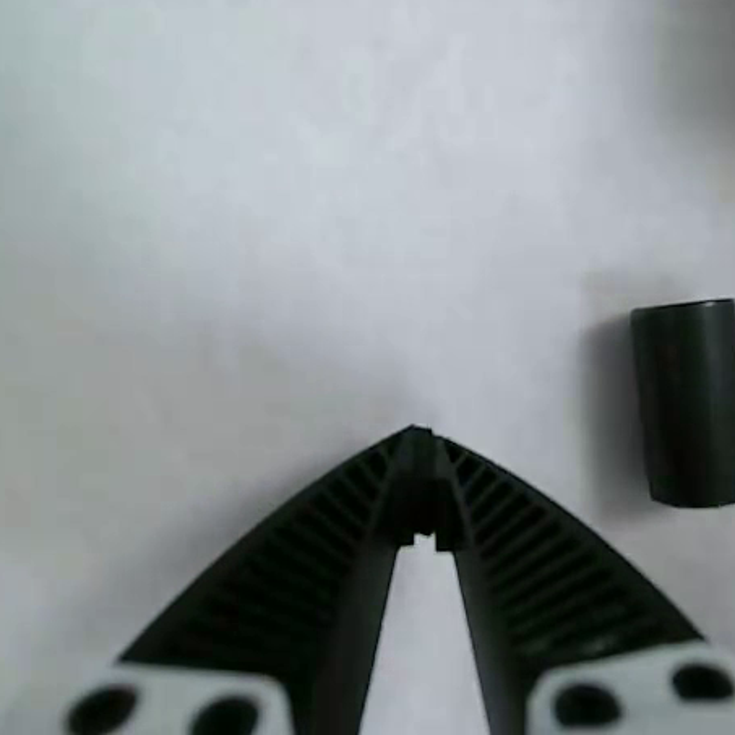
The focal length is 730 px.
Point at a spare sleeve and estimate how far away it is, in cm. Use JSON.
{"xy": [693, 404], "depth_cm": 12.5}
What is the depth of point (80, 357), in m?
0.129
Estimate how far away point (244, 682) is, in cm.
7.5
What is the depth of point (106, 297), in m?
0.130
